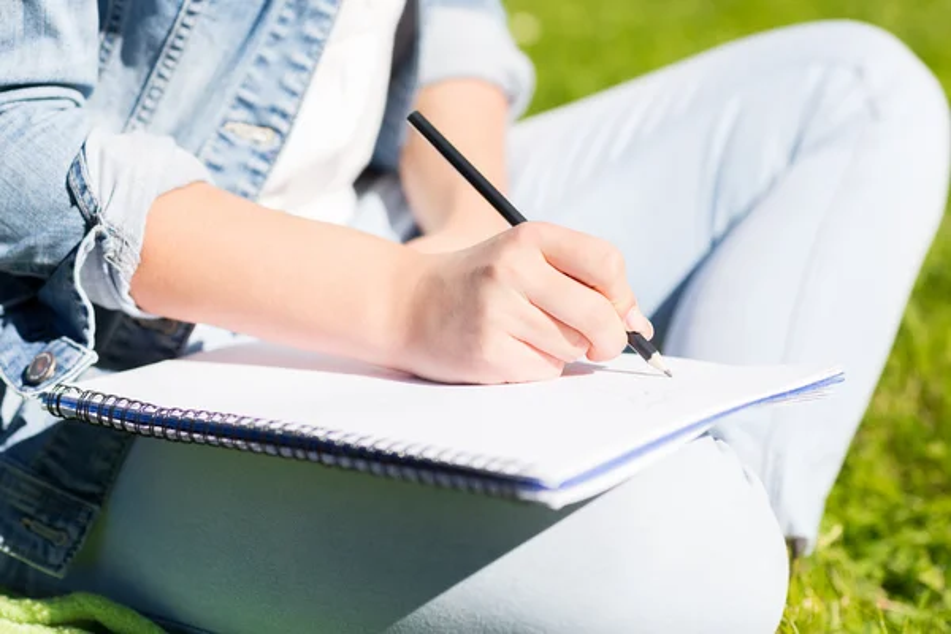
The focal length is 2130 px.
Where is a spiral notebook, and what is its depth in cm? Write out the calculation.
Pixel: (436, 419)
Endpoints: (43, 400), (823, 393)
Apparent span = √((823 − 43)² + (400 − 393)²) = 780 px
Physical span ≈ 33.0 cm
Depth = focal length × physical span / apparent span = 2130 × 33.0 / 780 = 90.1 cm
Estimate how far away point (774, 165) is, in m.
1.181
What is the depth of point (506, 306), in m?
0.922
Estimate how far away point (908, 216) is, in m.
1.124
